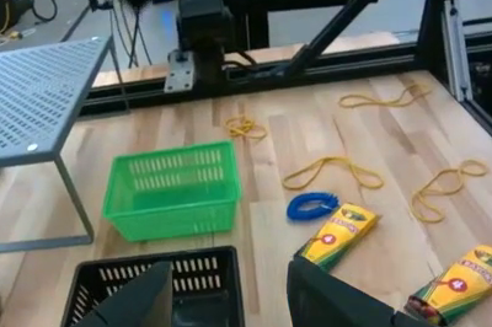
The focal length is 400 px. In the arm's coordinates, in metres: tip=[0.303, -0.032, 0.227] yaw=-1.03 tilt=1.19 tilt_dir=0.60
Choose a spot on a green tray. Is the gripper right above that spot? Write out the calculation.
Green tray: pixel (174, 186)
Where the gripper would land: below the picture
Offset right in the picture ≈ -0.075 m
Offset up in the picture ≈ 0.339 m
Picture right, in the arm's axes = (cos(yaw), sin(yaw)) = (cos(-1.03), sin(-1.03)) = (0.515, -0.857)
Picture up, in the arm's axes = (-sin(yaw), cos(yaw)) = (0.857, 0.515)
Move = offset right × picture right + offset up × picture up = -0.075 × (0.515, -0.857) + 0.339 × (0.857, 0.515) = (0.252, 0.239) m
New position = tip + move = (0.303, -0.032) + (0.252, 0.239) = (0.555, 0.207) m
Distance to move = √(0.252² + 0.239²) = 0.347 m
Lined up (within 0.02 m)? 0.347 ≥ 0.02, so no
